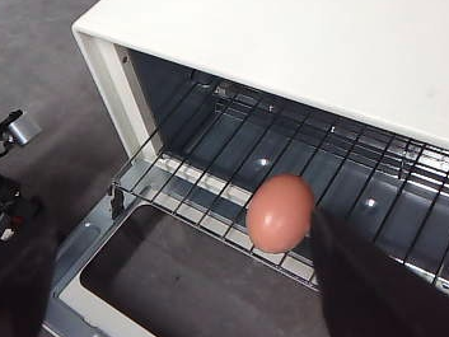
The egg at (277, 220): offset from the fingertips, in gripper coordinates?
Right by 2.4 in, down by 5.5 in, forward by 8.3 in
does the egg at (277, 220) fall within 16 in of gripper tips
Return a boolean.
True
